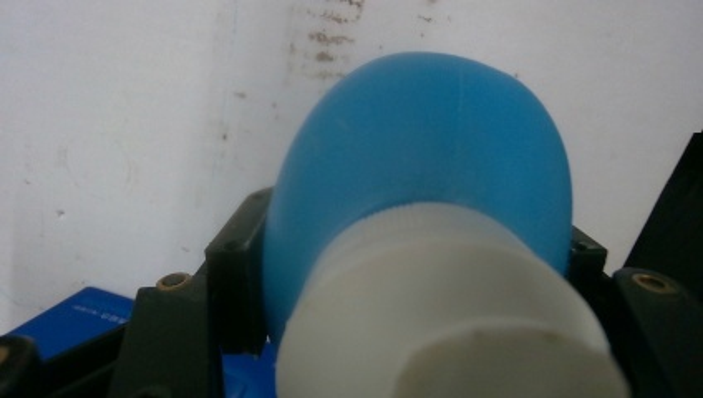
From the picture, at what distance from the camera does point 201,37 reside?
0.757ft

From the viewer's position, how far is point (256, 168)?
25.2cm

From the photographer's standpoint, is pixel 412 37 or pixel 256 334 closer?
pixel 256 334

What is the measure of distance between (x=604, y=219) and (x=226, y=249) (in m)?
0.26

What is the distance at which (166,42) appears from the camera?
0.765 ft

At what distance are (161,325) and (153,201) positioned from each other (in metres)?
0.22

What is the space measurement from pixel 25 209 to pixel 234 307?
290 mm

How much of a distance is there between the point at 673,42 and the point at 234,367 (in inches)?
13.75

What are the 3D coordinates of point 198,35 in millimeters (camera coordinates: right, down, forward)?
(-99, -106, 231)

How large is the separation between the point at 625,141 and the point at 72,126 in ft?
1.23

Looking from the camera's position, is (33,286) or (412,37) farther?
(33,286)

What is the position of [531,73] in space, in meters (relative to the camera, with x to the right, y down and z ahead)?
(0.111, -0.078, 0.222)

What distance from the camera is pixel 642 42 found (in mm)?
213

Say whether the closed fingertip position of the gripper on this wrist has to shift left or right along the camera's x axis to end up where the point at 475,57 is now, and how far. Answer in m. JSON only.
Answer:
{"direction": "right", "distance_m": 0.067}

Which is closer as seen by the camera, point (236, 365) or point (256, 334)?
point (256, 334)

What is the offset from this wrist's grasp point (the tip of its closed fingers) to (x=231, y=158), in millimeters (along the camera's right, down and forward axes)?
(-94, -36, 138)

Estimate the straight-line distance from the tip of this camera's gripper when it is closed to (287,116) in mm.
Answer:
151

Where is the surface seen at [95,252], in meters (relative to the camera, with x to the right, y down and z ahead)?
(-0.201, 0.042, 0.280)

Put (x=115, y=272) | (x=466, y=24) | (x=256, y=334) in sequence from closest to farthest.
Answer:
1. (x=256, y=334)
2. (x=466, y=24)
3. (x=115, y=272)

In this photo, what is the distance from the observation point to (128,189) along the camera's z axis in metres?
0.26

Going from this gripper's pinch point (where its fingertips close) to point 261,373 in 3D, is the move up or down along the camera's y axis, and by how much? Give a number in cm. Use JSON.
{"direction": "down", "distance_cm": 11.7}

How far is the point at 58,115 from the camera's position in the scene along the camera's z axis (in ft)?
0.83

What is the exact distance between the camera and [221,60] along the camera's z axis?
0.767 feet

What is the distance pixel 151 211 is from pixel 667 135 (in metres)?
0.35

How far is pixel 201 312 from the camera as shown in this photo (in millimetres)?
74

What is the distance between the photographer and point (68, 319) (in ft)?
0.83

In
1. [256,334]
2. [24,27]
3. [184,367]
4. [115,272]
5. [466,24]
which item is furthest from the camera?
[115,272]
